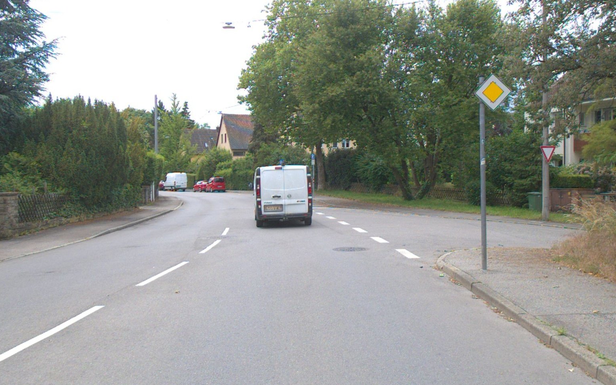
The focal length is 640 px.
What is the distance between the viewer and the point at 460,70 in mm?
34615

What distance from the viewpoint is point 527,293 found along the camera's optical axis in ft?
27.0

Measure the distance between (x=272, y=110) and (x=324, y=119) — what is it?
22.3 metres

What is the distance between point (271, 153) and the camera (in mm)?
66529

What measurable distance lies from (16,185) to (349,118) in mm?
19038

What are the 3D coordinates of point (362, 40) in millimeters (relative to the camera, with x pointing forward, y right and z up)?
(35855, 3036, 8073)

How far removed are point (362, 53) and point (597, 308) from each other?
29.5 m

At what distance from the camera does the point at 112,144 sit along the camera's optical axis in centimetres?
2509

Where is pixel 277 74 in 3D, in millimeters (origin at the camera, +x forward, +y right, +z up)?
(48668, -2322, 8477)

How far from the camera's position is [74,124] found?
24.9 meters

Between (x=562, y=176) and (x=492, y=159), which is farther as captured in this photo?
(x=492, y=159)

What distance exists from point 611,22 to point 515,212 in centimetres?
2021

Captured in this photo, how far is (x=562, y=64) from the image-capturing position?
12.3m

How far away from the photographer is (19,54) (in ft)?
90.6

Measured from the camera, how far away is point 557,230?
79.6 feet

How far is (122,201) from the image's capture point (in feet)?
99.3

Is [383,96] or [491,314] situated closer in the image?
[491,314]

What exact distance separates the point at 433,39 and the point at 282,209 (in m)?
19.2

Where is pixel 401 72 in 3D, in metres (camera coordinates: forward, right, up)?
(33.93, 4.91, 6.06)

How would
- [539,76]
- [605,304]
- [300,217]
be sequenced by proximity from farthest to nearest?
[300,217] → [539,76] → [605,304]

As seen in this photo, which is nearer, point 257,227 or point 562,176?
point 257,227

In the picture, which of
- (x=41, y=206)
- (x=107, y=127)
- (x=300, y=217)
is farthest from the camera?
(x=107, y=127)

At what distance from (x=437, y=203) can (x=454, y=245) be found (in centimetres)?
2130
